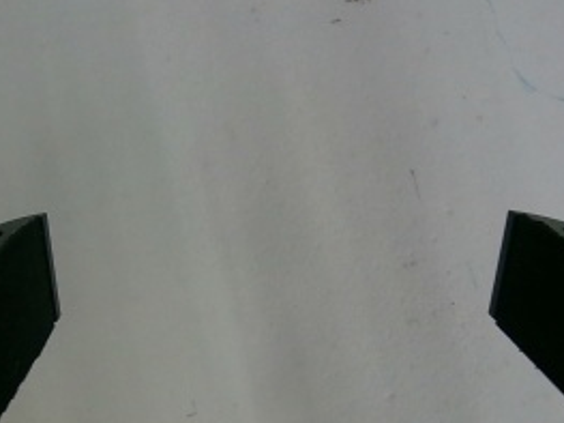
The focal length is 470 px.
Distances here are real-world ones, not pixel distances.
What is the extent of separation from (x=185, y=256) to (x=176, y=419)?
0.080 m

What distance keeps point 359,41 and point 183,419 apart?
20.7cm

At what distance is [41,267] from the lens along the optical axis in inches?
3.55

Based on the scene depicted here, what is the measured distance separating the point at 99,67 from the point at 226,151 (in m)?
0.078

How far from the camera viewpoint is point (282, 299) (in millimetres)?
232

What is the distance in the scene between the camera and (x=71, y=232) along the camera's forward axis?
8.83 inches

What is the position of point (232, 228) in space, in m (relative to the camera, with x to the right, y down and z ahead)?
(-0.025, 0.008, 0.231)

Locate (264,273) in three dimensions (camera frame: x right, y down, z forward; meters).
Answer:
(-0.009, 0.031, 0.231)

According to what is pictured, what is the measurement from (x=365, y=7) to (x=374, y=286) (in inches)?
5.46

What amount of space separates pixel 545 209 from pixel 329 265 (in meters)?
0.108

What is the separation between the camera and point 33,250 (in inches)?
3.40

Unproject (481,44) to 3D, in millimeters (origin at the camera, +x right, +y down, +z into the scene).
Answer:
(98, -83, 242)

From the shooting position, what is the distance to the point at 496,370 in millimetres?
239

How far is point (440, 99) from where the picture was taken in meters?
0.240

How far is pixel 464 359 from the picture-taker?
0.781 feet

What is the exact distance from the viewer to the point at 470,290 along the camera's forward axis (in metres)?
0.239

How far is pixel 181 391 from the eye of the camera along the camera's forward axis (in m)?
0.227

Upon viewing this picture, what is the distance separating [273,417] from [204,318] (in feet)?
0.191
